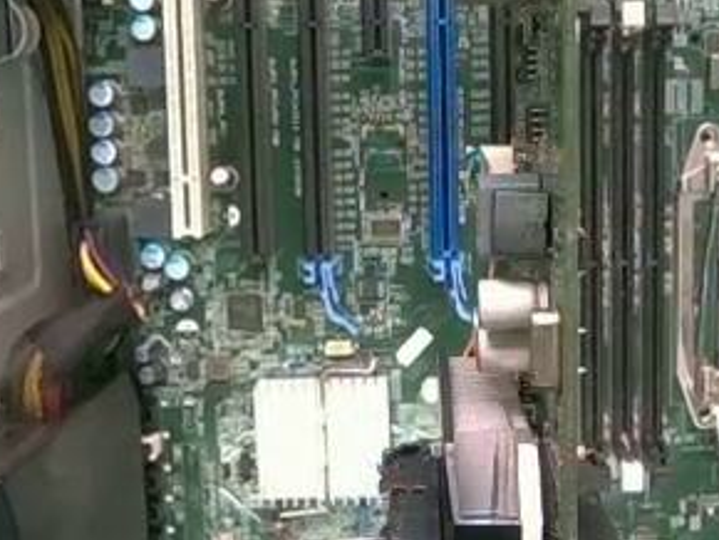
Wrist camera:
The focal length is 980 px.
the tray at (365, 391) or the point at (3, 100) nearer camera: not in the image
